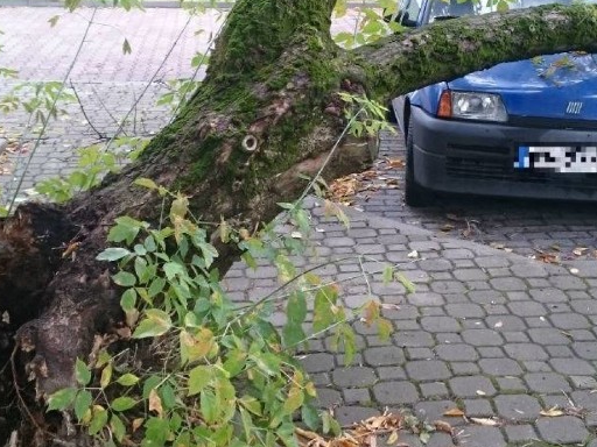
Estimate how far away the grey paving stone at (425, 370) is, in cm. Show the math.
Opposite edges: (406, 372), (448, 368)
Physical span ≈ 19.7 cm
Span in pixels = √((448 − 406)² + (372 − 368)²) = 42 px
Focal length ≈ 890 px
Distance = focal length × physical span ÷ span in pixels = 890 × 19.7 ÷ 42 = 417.5 cm
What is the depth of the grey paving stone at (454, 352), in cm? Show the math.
Opposite edges: (435, 352), (478, 353)
Physical span ≈ 21.1 cm
Span in pixels = √((478 − 435)² + (353 − 352)²) = 43 px
Distance = focal length × physical span ÷ span in pixels = 890 × 21.1 ÷ 43 = 436.7 cm
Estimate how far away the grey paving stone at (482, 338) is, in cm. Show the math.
Opposite edges: (463, 338), (502, 337)
Physical span ≈ 19.8 cm
Span in pixels = √((502 − 463)² + (338 − 337)²) = 39 px
Distance = focal length × physical span ÷ span in pixels = 890 × 19.8 ÷ 39 = 451.8 cm
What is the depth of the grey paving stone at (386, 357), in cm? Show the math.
Opposite edges: (363, 356), (403, 354)
Physical span ≈ 19.4 cm
Span in pixels = √((403 − 363)² + (356 − 354)²) = 40 px
Distance = focal length × physical span ÷ span in pixels = 890 × 19.4 ÷ 40 = 431.6 cm
